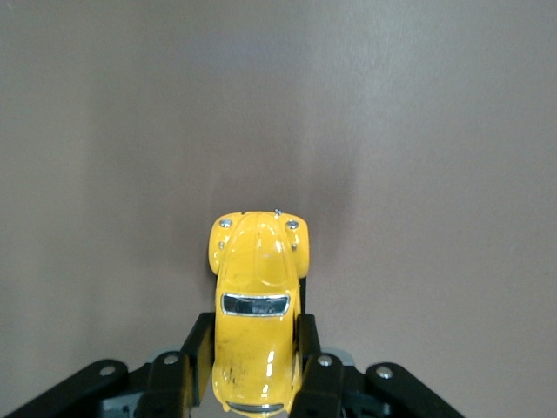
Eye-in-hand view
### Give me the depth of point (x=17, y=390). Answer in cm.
18.7 centimeters

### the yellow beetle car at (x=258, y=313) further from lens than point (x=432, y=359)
No

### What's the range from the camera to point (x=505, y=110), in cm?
17.4 centimeters

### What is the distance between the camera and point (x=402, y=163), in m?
0.176 meters

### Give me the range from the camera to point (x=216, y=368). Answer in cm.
14.3 centimeters

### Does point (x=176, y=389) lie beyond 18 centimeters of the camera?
No

